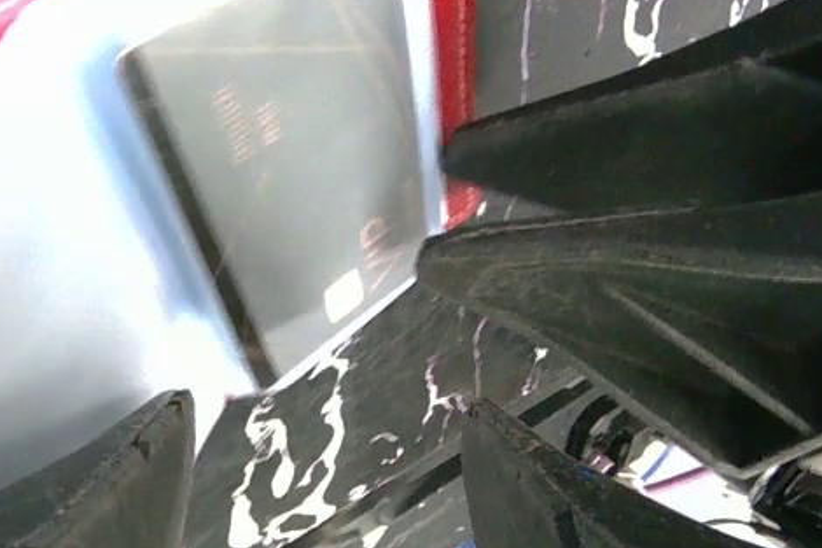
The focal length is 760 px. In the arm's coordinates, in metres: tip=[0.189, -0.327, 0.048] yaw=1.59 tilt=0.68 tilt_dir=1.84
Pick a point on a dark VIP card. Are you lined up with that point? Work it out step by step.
Dark VIP card: pixel (270, 86)
Going straight down, the gripper lands at: (261, 349)
Error right in the picture ~ 0.007 m
Error up in the picture ~ 0.057 m
Picture right, in the arm's axes = (cos(yaw), sin(yaw)) = (cos(1.59), sin(1.59)) = (-0.019, 1.000)
Picture up, in the arm's axes = (-sin(yaw), cos(yaw)) = (-1.000, -0.019)
Move = error right * picture right + error up * picture up = 0.007 * (-0.019, 1.000) + 0.057 * (-1.000, -0.019) = (-0.057, 0.006) m
Goal = tip + move = (0.189, -0.327) + (-0.057, 0.006) = (0.132, -0.321) m
Length of the move = sqrt((-0.057)**2 + 0.006**2) = 0.057 m
Lined up (within 0.02 m)? 0.057 >= 0.02, so no
